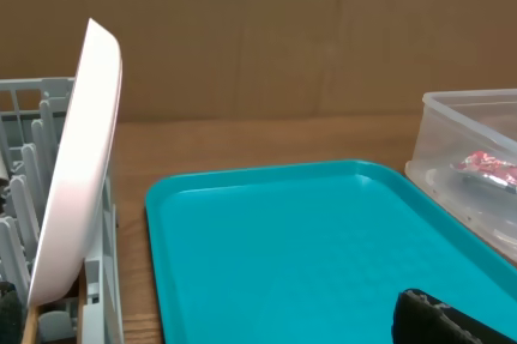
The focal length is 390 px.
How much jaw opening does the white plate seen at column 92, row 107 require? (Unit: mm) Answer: About 22 mm.
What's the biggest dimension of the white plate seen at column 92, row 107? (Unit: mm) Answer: About 145 mm.
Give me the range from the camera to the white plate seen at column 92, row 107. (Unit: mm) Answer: About 181 mm.
